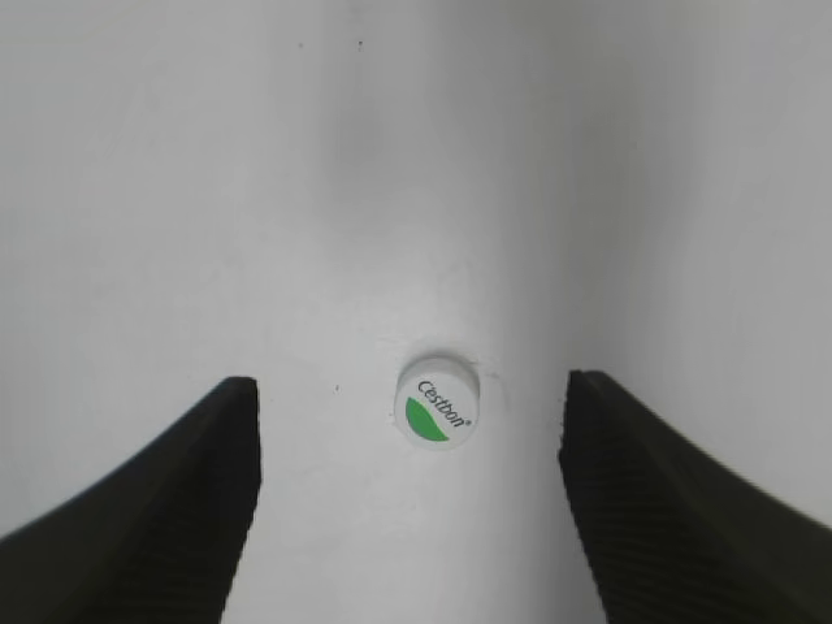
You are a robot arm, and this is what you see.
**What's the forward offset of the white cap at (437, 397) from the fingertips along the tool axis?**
Still 0.086 metres.

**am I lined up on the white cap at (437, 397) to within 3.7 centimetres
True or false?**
False.

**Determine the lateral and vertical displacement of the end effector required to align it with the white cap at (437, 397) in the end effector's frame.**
Move 0.010 metres right and 0.053 metres down.

